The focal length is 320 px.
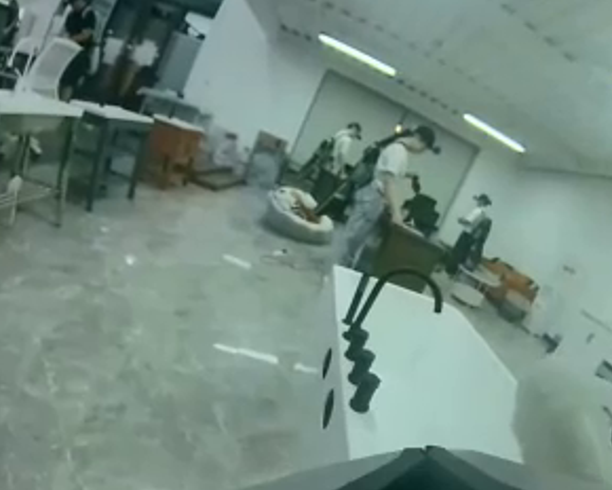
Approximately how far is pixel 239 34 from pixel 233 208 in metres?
3.786

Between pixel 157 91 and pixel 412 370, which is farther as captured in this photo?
pixel 157 91

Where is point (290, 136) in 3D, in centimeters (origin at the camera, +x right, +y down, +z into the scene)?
(-33.4, -196.2, 593.1)

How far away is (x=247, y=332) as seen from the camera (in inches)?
70.22

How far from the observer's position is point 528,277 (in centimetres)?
419.6

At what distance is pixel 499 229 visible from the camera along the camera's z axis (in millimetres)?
5389

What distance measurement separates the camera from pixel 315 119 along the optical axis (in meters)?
5.819

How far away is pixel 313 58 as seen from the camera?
5667 mm

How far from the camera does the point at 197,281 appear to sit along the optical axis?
2138mm

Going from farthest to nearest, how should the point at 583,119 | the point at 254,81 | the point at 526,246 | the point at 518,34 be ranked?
the point at 254,81
the point at 526,246
the point at 583,119
the point at 518,34

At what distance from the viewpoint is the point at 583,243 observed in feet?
11.118

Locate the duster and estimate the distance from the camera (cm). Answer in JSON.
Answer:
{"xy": [570, 421], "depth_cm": 15.7}

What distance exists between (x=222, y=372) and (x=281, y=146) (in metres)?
4.965

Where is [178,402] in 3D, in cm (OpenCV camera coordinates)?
(-52.3, 58.1, 118.3)

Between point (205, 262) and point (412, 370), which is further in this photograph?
point (205, 262)

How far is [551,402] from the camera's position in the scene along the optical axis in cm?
17.8

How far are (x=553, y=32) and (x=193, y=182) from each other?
448.4cm

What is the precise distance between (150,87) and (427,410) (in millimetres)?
7190
